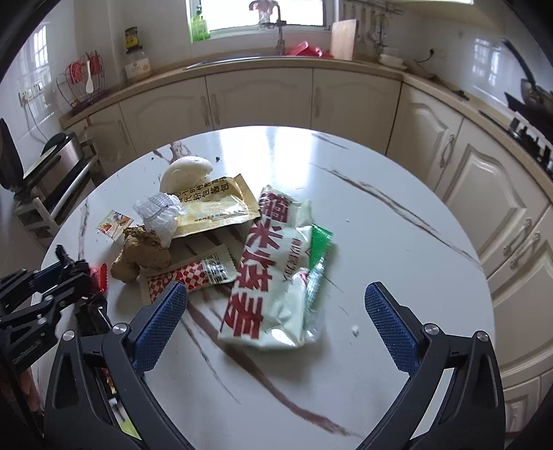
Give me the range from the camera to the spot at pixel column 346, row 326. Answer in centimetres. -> Looks like 12.3 cm.
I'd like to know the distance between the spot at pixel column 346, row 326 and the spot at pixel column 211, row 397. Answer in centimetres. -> It's about 9.9 cm.
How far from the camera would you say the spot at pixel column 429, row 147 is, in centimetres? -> Estimated at 60.6 cm.
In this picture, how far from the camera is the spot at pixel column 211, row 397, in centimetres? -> Somewhere near 9.4 cm.
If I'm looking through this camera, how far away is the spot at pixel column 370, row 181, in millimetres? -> Depth: 223 mm.
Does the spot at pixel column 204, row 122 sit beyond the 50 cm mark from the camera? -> Yes
